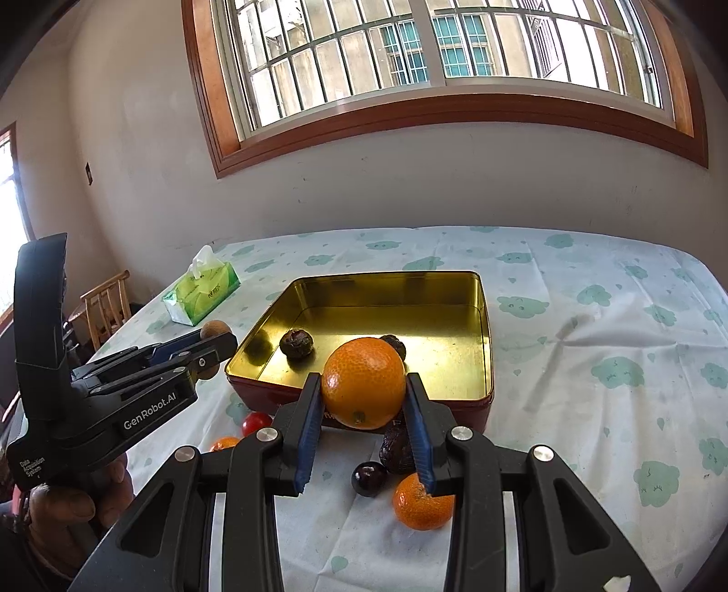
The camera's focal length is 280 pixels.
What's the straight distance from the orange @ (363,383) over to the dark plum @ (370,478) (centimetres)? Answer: 10.9
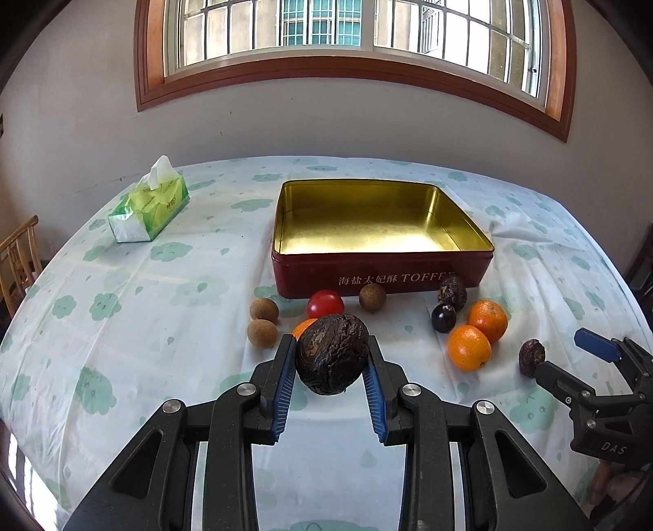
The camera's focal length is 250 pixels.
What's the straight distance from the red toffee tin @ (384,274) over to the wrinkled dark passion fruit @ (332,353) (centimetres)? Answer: 14.7
